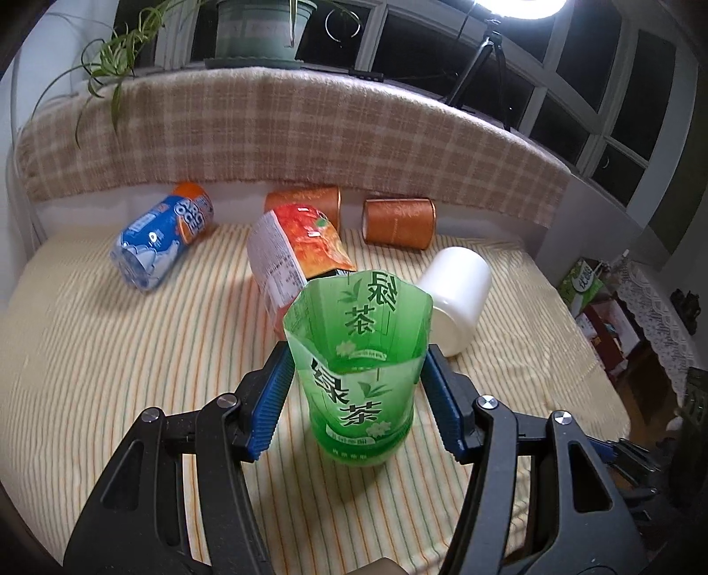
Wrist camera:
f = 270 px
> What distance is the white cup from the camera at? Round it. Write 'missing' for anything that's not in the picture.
The white cup lies at roughly 8 in from the camera.
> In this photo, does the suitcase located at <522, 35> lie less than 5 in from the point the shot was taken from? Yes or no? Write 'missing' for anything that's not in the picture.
missing
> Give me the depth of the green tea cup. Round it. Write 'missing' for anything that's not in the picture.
The estimated depth of the green tea cup from the camera is 3 in.
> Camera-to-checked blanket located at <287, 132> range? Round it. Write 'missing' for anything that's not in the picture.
The checked blanket located at <287, 132> sits 10 in from the camera.
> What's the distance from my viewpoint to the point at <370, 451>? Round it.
From where the picture was taken, the point at <370, 451> is about 5 in away.
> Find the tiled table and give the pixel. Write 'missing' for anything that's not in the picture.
missing
